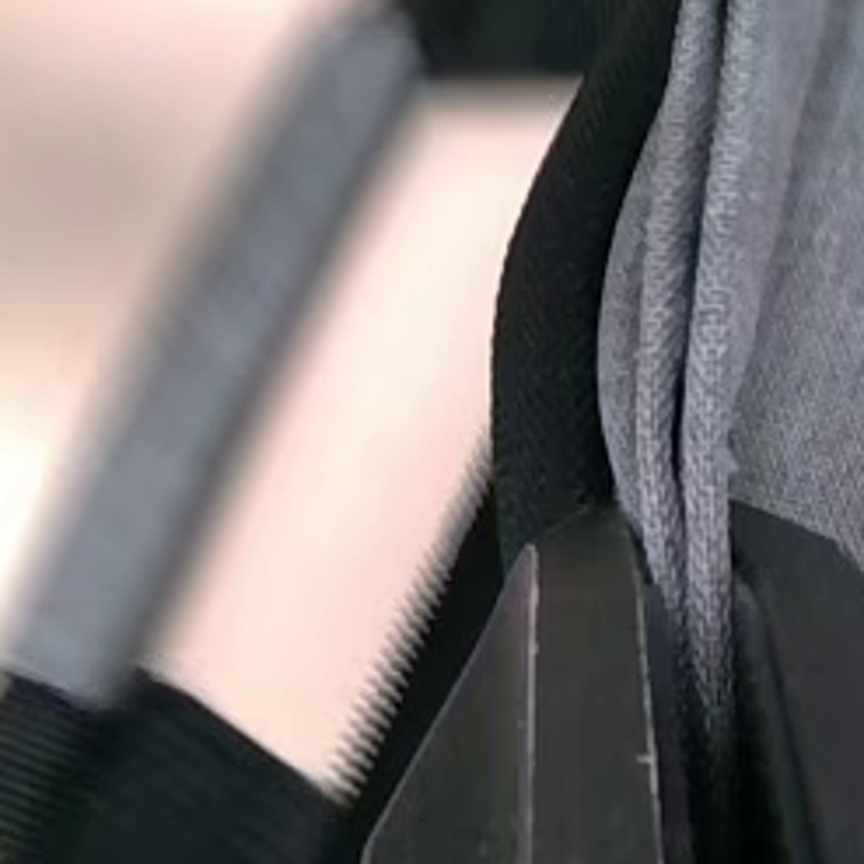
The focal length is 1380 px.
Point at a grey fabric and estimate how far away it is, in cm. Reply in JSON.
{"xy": [120, 543], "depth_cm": 15.0}
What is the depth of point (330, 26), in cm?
17.0
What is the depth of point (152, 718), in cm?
14.4
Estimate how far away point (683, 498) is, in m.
0.087
